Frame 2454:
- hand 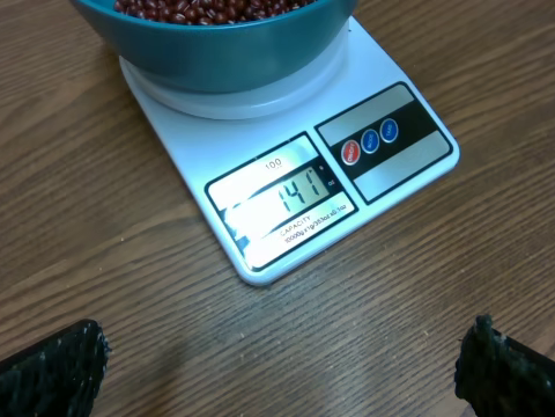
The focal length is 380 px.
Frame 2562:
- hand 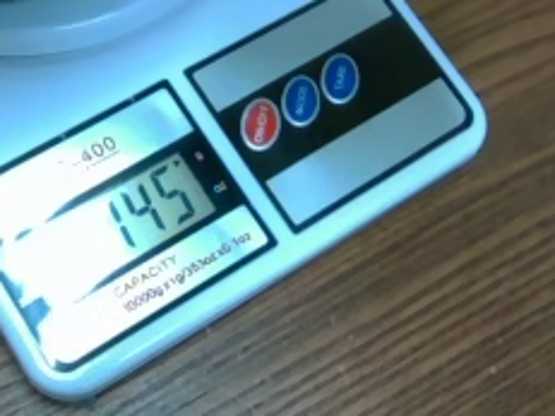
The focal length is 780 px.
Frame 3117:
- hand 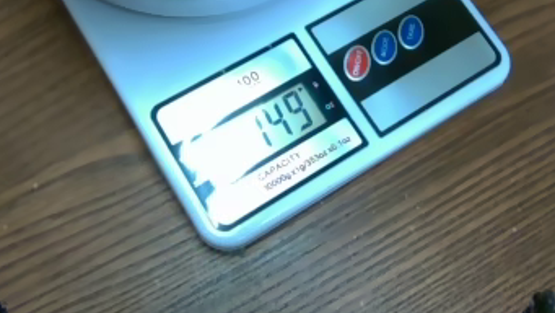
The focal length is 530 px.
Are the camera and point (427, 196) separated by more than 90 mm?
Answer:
Yes.
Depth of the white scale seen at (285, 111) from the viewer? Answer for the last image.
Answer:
I'd estimate 209 mm.
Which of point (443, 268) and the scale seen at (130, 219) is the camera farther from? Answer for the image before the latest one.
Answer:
Probably point (443, 268).
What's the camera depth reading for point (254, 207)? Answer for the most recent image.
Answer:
It's roughly 198 mm from the lens.
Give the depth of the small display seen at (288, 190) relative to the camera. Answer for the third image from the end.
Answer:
Close to 208 mm.
